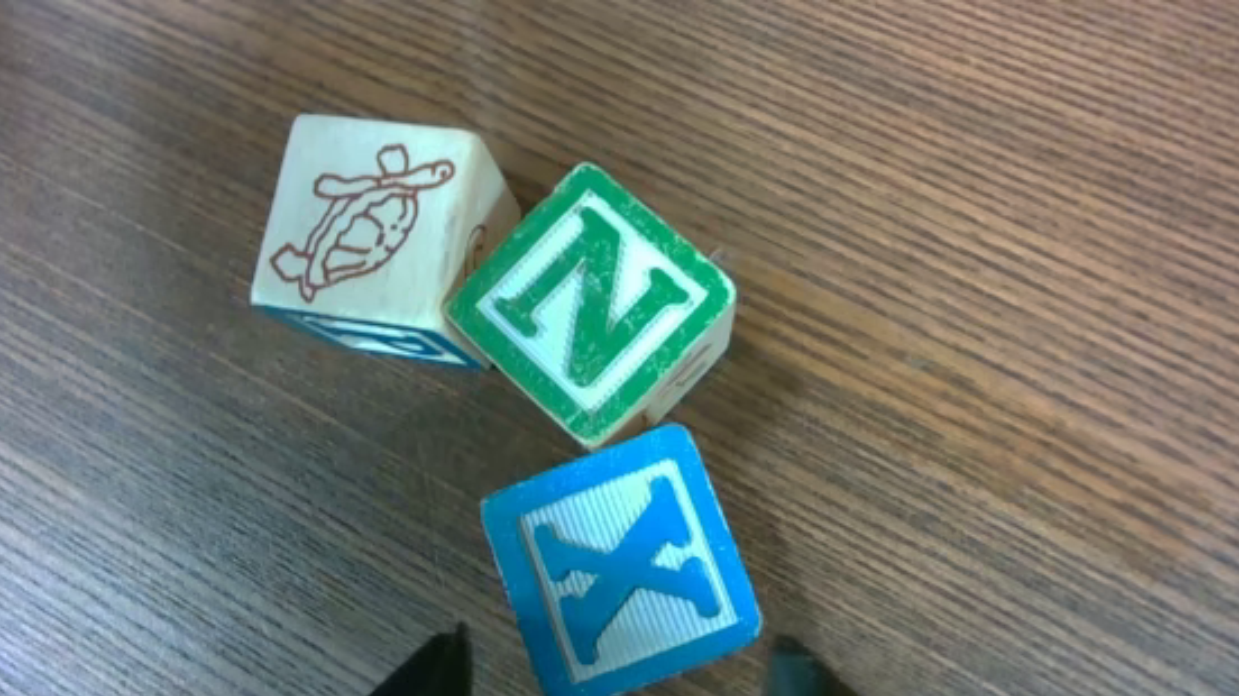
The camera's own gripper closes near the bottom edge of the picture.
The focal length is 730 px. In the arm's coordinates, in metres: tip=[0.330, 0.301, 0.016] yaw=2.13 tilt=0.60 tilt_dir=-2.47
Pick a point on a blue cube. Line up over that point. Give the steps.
Blue cube: pixel (616, 553)
Going straight down, the gripper lands at: (615, 668)
Error right in the picture ≈ 0.000 m
Error up in the picture ≈ 0.014 m
Picture right, in the arm's axes = (cos(yaw), sin(yaw)) = (cos(2.13), sin(2.13)) = (-0.531, 0.848)
Picture up, in the arm's axes = (-sin(yaw), cos(yaw)) = (-0.848, -0.531)
Move = error right × picture right + error up × picture up = 0.000 × (-0.531, 0.848) + 0.014 × (-0.848, -0.531) = (-0.012, -0.007) m
New position = tip + move = (0.330, 0.301) + (-0.012, -0.007) = (0.318, 0.294) m
Distance to move = √((-0.012)² + (-0.007)²) = 0.014 m
Lined up before the move (within 0.02 m)? 0.014 < 0.02, so yes
